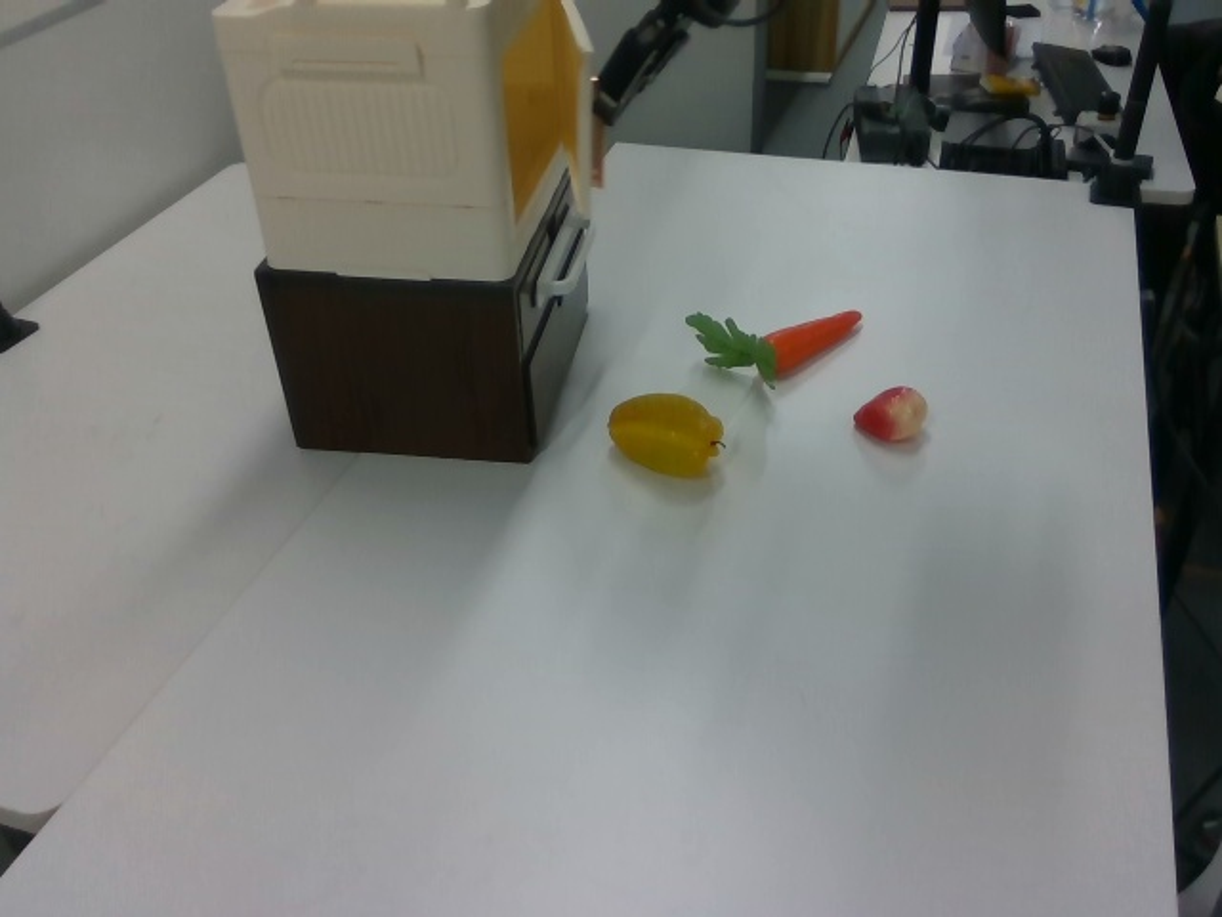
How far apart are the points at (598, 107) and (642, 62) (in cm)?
8.0
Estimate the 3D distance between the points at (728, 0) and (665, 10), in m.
0.053
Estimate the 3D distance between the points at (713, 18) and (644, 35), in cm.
6.1
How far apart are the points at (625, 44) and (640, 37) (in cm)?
1.5
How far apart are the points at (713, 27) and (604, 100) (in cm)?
11.4
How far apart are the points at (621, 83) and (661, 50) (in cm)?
4.4
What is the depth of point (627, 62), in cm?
98.3
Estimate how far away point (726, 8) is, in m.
0.977
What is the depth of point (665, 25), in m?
0.974
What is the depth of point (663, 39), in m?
0.983
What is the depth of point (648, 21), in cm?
97.6
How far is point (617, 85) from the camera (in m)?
1.011
